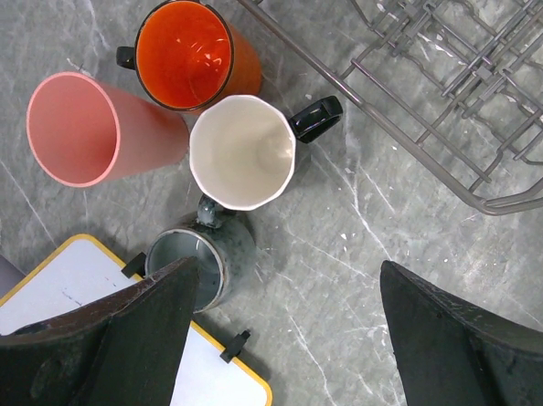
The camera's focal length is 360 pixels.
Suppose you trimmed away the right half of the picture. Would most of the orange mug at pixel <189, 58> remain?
yes

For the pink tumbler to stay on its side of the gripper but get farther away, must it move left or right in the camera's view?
left

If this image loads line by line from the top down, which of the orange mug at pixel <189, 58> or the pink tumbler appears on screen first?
the orange mug

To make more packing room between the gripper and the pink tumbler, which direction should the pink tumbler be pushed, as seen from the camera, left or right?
left

